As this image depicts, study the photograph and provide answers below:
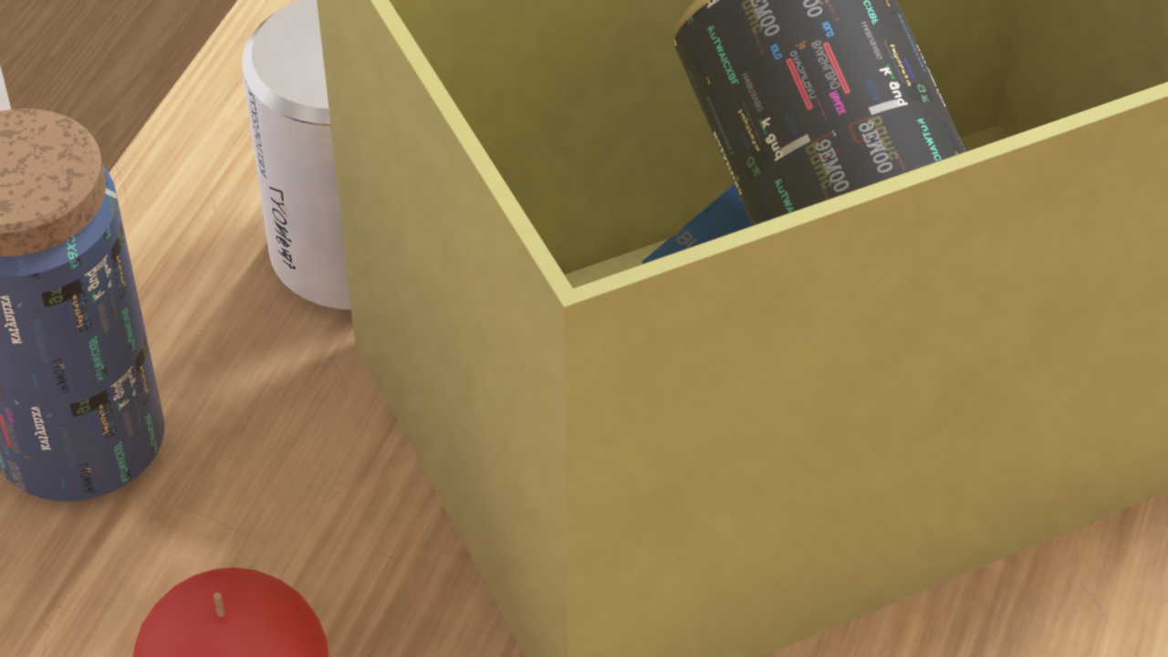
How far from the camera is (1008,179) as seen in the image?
69.5cm

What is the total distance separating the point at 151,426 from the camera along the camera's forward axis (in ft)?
2.864

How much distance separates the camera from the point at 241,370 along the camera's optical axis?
3.016 feet

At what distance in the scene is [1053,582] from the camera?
0.852 meters

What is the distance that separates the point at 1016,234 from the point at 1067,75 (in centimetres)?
24.4

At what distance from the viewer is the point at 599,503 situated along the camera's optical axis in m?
0.719

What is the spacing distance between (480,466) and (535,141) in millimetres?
148

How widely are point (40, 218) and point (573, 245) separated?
244 mm

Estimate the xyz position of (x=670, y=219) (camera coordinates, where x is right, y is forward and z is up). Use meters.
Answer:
(0.035, 0.955, 0.044)

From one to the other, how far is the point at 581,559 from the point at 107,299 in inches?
7.76

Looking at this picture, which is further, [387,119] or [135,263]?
[135,263]

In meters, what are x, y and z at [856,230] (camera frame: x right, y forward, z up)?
(0.079, 0.680, 0.028)

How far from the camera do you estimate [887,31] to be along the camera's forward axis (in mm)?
760

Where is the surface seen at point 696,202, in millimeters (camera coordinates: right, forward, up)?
(46, 954, 51)

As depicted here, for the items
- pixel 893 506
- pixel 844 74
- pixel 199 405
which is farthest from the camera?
pixel 199 405

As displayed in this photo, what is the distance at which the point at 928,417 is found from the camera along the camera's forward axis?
0.768 meters

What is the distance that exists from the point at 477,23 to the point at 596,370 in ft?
0.670

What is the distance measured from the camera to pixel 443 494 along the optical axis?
86.8cm

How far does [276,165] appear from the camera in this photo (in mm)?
888

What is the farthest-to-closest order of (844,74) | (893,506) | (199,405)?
(199,405), (893,506), (844,74)

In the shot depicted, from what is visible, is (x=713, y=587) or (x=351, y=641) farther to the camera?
(x=351, y=641)

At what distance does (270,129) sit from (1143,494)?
1.155 feet

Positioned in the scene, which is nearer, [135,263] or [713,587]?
[713,587]
